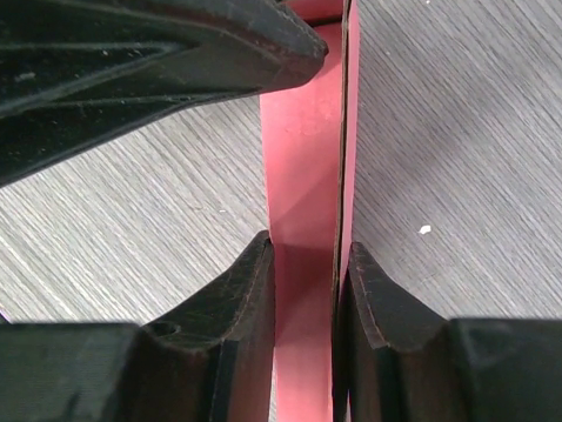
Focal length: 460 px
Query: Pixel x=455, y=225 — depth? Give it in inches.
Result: 7.8in
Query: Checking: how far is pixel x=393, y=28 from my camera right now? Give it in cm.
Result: 18.4cm
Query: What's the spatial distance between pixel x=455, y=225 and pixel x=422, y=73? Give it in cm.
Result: 6.7cm
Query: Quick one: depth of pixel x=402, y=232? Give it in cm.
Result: 20.2cm
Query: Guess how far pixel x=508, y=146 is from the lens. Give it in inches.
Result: 7.3in
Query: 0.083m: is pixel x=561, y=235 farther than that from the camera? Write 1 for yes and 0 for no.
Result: 1
